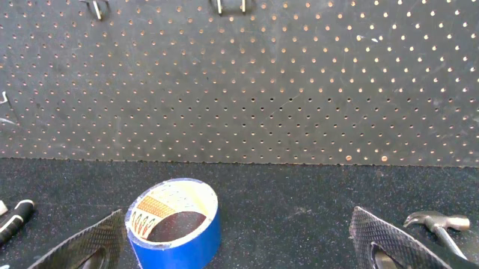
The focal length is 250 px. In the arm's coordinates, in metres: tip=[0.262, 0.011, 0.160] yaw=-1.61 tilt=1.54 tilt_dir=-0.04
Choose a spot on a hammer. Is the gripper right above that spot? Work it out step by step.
Hammer: at (441, 223)
Where the gripper would land: below the image
Offset right in the image ≈ 0.212 m
Offset up in the image ≈ 0.112 m
Image right, in the arm's axes = (cos(yaw), sin(yaw)) = (cos(-1.61), sin(-1.61)) = (-0.039, -0.999)
Image up, in the arm's axes = (-sin(yaw), cos(yaw)) = (0.999, -0.039)
Move = offset right × image right + offset up × image up = 0.212 × (-0.039, -0.999) + 0.112 × (0.999, -0.039) = (0.104, -0.216) m
Target = tip + move = (0.262, 0.011) + (0.104, -0.216) = (0.366, -0.205) m
Distance to move = √(0.104² + (-0.216)²) = 0.240 m
Lined up (within 0.02 m)? 0.240 ≥ 0.02, so no
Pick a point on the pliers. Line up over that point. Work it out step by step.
Pliers: at (13, 215)
Where the gripper would land: below the image
Offset right in the image ≈ -0.282 m
Offset up in the image ≈ 0.134 m
Image right, in the arm's axes = (cos(yaw), sin(yaw)) = (cos(-1.61), sin(-1.61)) = (-0.039, -0.999)
Image up, in the arm's axes = (-sin(yaw), cos(yaw)) = (0.999, -0.039)
Move = offset right × image right + offset up × image up = -0.282 × (-0.039, -0.999) + 0.134 × (0.999, -0.039) = (0.145, 0.276) m
Target = tip + move = (0.262, 0.011) + (0.145, 0.276) = (0.407, 0.287) m
Distance to move = √(0.145² + 0.276²) = 0.312 m
Already lined up (within 0.02 m)? 0.312 ≥ 0.02, so no
